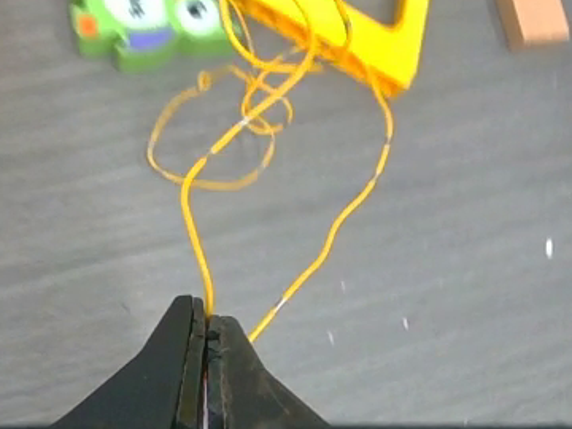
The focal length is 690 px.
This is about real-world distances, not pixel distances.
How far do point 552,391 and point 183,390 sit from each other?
261 millimetres

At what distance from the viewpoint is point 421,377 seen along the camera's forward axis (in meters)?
0.30

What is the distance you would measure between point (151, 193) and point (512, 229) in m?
0.17

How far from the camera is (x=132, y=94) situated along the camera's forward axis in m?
0.30

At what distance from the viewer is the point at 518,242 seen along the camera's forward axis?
1.072 ft

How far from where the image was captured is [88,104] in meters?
0.29

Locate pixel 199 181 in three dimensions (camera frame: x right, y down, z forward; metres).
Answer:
(-0.038, -0.014, 0.295)

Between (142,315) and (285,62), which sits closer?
(142,315)

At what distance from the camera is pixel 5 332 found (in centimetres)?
26.1

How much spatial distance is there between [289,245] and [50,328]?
0.11 metres

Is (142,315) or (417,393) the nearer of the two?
(142,315)

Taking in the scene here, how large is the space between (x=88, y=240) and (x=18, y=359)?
0.181 ft

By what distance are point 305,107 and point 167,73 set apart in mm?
64

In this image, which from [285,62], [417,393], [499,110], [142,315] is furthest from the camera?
[499,110]

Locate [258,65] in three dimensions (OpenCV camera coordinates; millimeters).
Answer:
(-14, -67, 315)

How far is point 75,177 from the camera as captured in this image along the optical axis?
0.925 ft

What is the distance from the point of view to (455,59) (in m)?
0.34

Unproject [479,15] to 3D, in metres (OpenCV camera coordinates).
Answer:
(0.093, -0.097, 0.351)

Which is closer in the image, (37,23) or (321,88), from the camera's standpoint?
(37,23)

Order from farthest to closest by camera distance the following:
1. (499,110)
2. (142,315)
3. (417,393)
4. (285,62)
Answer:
(499,110)
(285,62)
(417,393)
(142,315)

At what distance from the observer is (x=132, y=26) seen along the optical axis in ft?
0.93

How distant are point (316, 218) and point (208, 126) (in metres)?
0.06

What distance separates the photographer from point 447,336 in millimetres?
307
